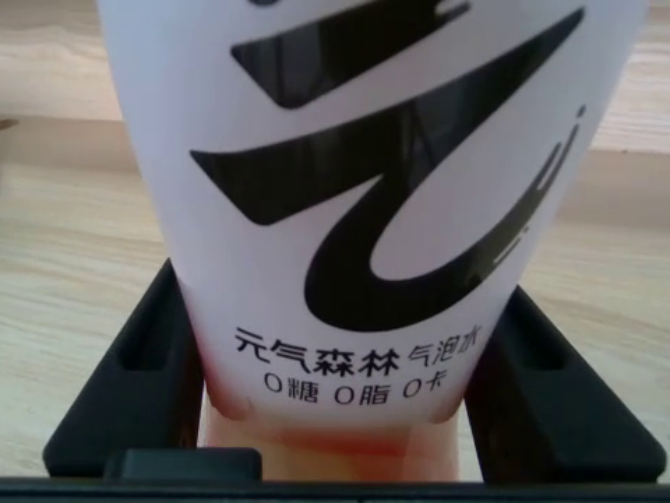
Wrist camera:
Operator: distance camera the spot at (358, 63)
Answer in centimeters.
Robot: 4.5 centimeters
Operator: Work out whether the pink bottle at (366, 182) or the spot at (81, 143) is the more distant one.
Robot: The spot at (81, 143)
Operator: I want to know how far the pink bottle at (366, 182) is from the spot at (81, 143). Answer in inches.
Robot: 19.2 inches
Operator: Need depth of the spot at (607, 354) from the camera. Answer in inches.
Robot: 8.5 inches
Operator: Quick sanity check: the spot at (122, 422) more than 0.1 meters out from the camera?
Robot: No
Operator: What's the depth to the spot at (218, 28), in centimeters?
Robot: 4.4 centimeters
